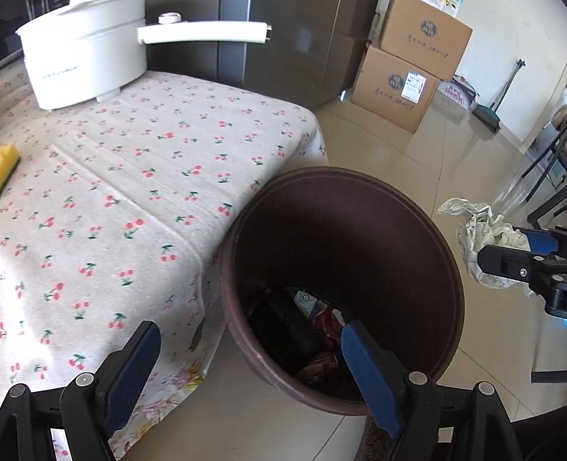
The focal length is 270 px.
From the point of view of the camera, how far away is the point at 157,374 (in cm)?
19.4

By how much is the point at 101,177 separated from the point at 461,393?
295mm

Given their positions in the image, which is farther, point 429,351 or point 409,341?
point 409,341

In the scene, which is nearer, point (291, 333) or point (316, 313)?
point (291, 333)

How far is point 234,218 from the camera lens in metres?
0.213

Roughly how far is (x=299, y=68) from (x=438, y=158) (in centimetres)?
75.0

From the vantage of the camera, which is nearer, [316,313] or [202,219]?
[202,219]

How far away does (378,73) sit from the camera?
0.940 m

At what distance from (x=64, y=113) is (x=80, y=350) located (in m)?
0.385

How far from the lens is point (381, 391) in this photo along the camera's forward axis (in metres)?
0.070

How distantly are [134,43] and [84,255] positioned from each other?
0.361 m

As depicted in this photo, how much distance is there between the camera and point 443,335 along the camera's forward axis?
22.4cm

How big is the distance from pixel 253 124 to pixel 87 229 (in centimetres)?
20.9

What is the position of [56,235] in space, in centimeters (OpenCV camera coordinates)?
(-18.5, 0.0, 16.0)

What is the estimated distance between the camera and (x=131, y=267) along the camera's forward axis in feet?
0.515

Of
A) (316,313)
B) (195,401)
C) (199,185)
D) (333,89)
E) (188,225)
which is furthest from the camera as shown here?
(333,89)

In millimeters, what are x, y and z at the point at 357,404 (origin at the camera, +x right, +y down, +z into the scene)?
(60, 129, 165)

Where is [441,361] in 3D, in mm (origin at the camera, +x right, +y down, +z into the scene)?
(147, 113, 188)

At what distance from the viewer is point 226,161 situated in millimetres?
238

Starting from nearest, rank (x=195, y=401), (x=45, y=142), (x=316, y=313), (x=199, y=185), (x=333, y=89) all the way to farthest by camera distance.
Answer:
(x=199, y=185), (x=45, y=142), (x=195, y=401), (x=316, y=313), (x=333, y=89)

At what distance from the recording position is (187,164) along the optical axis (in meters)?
0.229

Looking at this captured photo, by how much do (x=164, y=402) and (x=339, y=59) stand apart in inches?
42.45

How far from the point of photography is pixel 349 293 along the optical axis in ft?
1.455
